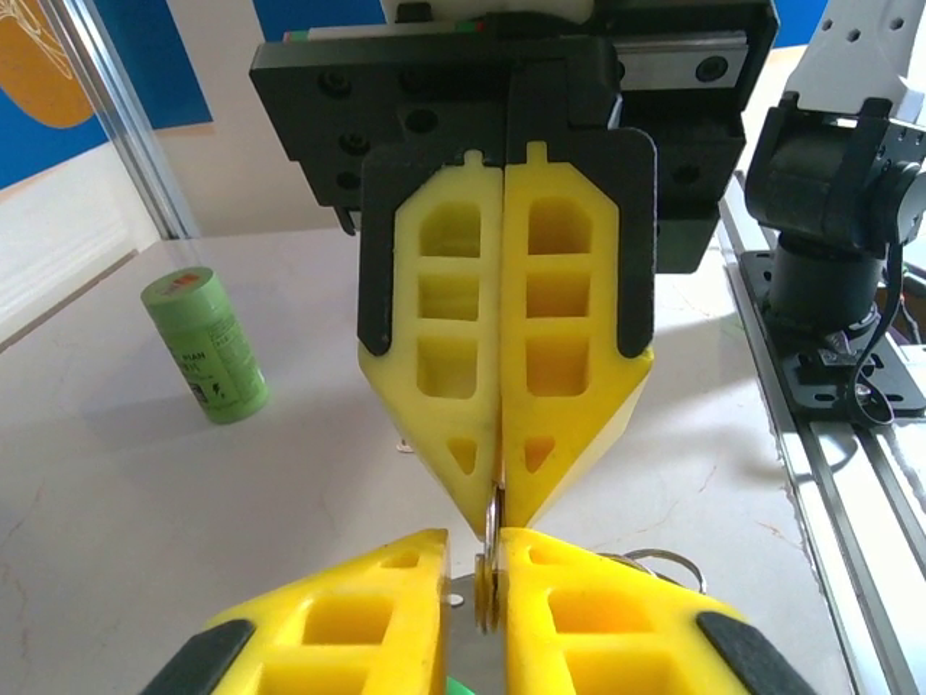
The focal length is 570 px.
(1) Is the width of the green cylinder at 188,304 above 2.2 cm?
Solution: yep
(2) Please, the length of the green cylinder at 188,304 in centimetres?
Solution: around 11.4 cm
